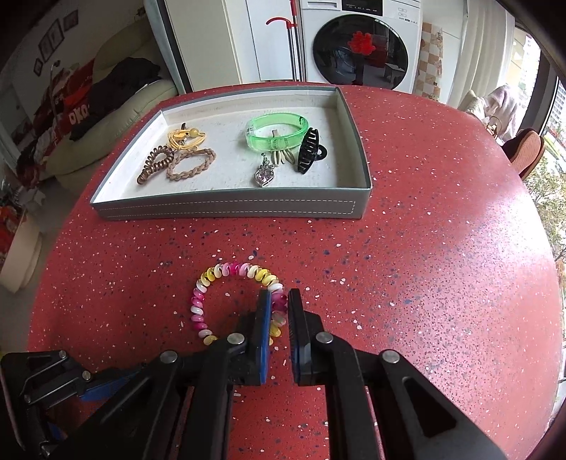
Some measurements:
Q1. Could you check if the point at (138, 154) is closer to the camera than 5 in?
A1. No

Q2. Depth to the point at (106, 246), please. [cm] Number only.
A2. 19

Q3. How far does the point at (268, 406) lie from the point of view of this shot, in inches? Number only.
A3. 4

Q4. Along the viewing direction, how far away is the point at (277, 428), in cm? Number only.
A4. 9

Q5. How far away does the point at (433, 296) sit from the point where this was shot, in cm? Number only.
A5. 13

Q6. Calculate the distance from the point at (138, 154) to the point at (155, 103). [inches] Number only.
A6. 29

